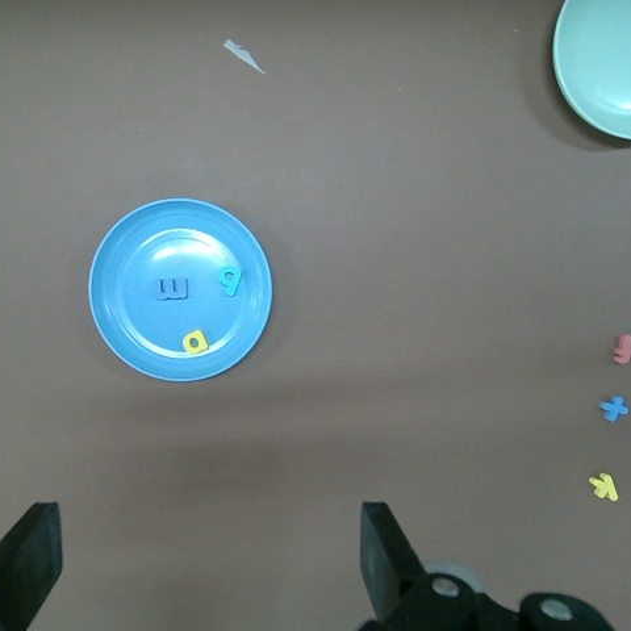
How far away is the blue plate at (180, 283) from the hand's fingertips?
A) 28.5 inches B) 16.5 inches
B
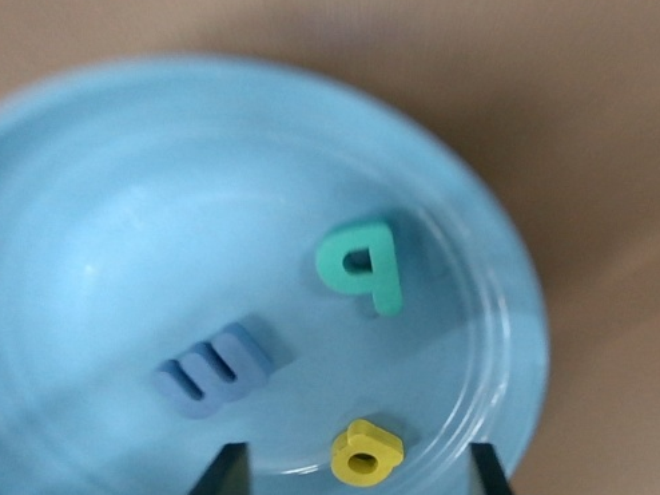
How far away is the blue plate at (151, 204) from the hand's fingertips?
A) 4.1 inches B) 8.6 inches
A
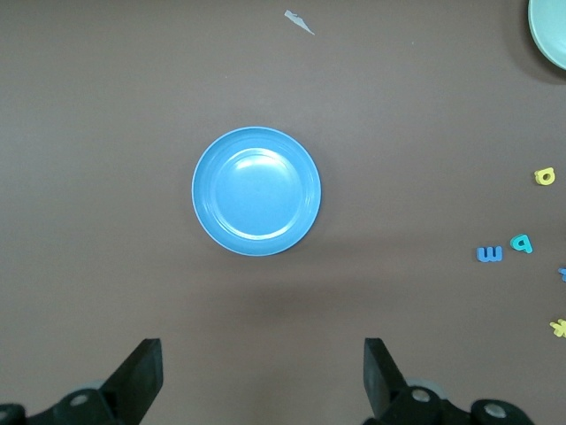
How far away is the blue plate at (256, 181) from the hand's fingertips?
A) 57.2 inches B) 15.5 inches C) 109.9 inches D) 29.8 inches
B
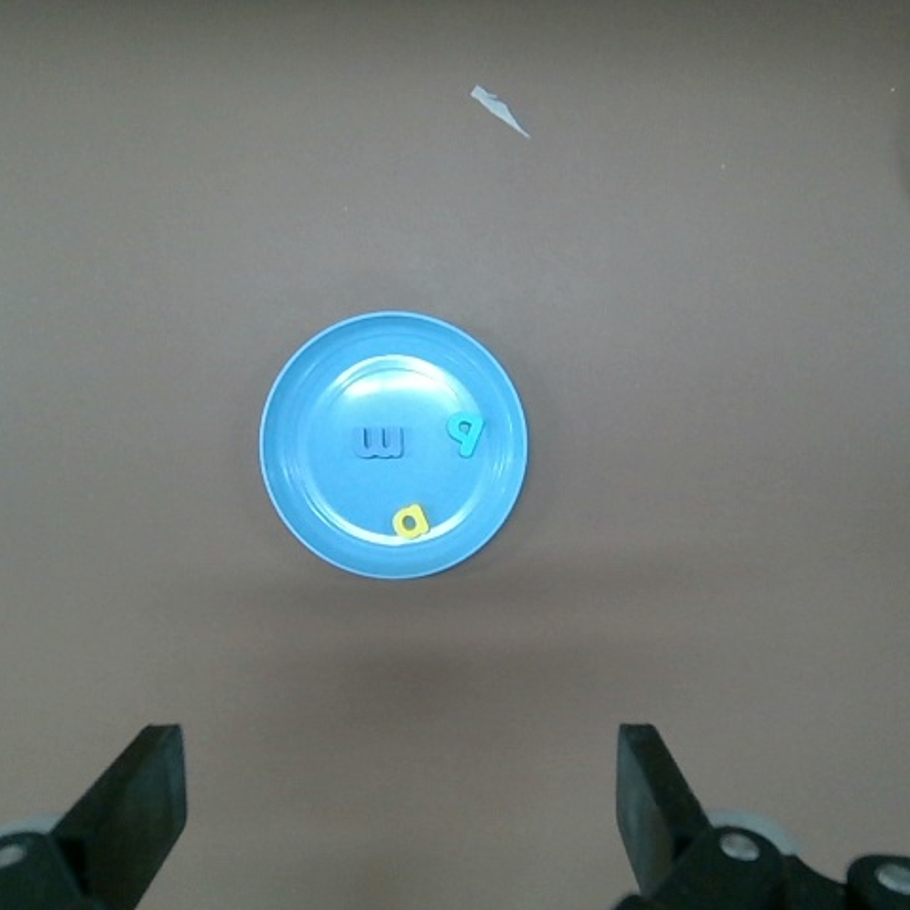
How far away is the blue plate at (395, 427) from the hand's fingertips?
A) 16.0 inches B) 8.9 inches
A
